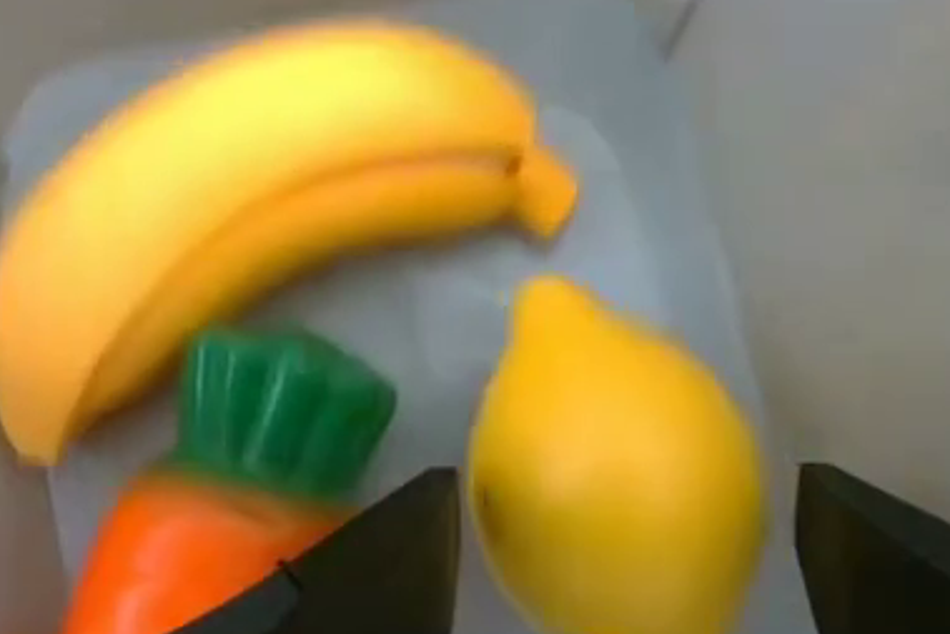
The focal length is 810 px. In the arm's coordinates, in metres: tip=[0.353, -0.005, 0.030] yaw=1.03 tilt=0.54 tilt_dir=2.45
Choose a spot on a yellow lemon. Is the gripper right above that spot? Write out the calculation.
Yellow lemon: pixel (620, 482)
Where the gripper would land: (627, 499)
Gap right in the image: about -0.002 m
Gap up in the image: about 0.002 m
Image right, in the arm's axes = (cos(yaw), sin(yaw)) = (cos(1.03), sin(1.03)) = (0.515, 0.857)
Image up, in the arm's axes = (-sin(yaw), cos(yaw)) = (-0.857, 0.515)
Move = gap right * image right + gap up * image up = -0.002 * (0.515, 0.857) + 0.002 * (-0.857, 0.515) = (-0.003, -0.001) m
Target = tip + move = (0.353, -0.005) + (-0.003, -0.001) = (0.350, -0.006) m
Distance to move = sqrt((-0.003)^2 + (-0.001)^2) = 0.003 m
Lined up (within 0.02 m)? 0.003 < 0.02, so yes
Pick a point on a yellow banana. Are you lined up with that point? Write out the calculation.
Yellow banana: pixel (221, 184)
Where the gripper would land: (627, 499)
Gap right in the image: about -0.056 m
Gap up in the image: about 0.043 m
Image right, in the arm's axes = (cos(yaw), sin(yaw)) = (cos(1.03), sin(1.03)) = (0.515, 0.857)
Image up, in the arm's axes = (-sin(yaw), cos(yaw)) = (-0.857, 0.515)
Move = gap right * image right + gap up * image up = -0.056 * (0.515, 0.857) + 0.043 * (-0.857, 0.515) = (-0.066, -0.026) m
Target = tip + move = (0.353, -0.005) + (-0.066, -0.026) = (0.287, -0.031) m
Distance to move = sqrt((-0.066)^2 + (-0.026)^2) = 0.071 m
Lined up (within 0.02 m)? 0.071 >= 0.02, so no
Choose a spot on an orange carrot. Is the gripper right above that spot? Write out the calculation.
Orange carrot: pixel (171, 560)
Where the gripper would land: (627, 499)
Gap right in the image: about -0.057 m
Gap up in the image: about -0.008 m
Image right, in the arm's axes = (cos(yaw), sin(yaw)) = (cos(1.03), sin(1.03)) = (0.515, 0.857)
Image up, in the arm's axes = (-sin(yaw), cos(yaw)) = (-0.857, 0.515)
Move = gap right * image right + gap up * image up = -0.057 * (0.515, 0.857) + (-0.008) * (-0.857, 0.515) = (-0.022, -0.053) m
Target = tip + move = (0.353, -0.005) + (-0.022, -0.053) = (0.331, -0.058) m
Distance to move = sqrt((-0.022)^2 + (-0.053)^2) = 0.057 m
Lined up (within 0.02 m)? 0.057 >= 0.02, so no
